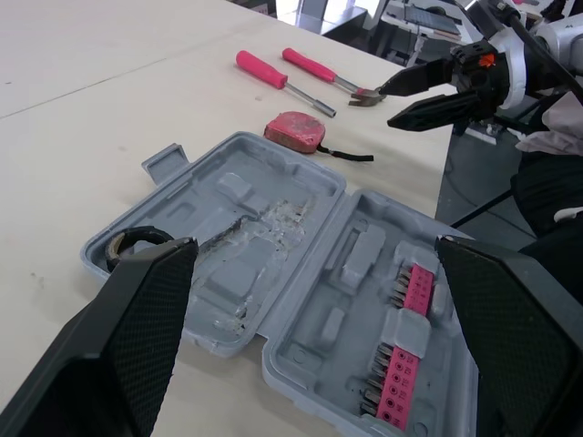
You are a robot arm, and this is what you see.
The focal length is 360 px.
Input: How far back from the lens is the spot at pixel <373, 280>? Measure in centimeters. Spell it out.
Output: Twenty-seven centimetres
Input: How far back from the lens is the spot at pixel <388, 422>? Measure in centimeters. Spell it out.
Output: Eighteen centimetres
Input: How far back from the lens is the spot at pixel <406, 322>? Measure in centimeters. Spell it out.
Output: Twenty-three centimetres
Input: How far back from the lens is the spot at pixel <448, 373>? Measure in centimeters. Spell it out.
Output: Twenty-two centimetres
Input: How far back from the lens is the spot at pixel <502, 305>? Measure in centimeters. Spell it out.
Output: Seven centimetres
Input: How far back from the lens is the spot at pixel <494, 255>? Measure in centimeters. Spell it out.
Output: Eight centimetres
Input: For this image, is the spot at pixel <481, 365> less than 10 centimetres away from the camera? (Y/N)
Output: Y
Input: Measure the spot at pixel <502, 305> to the spot at pixel <373, 280>, straight line. Measure in centimeters. Spell it out.
Output: Twenty centimetres
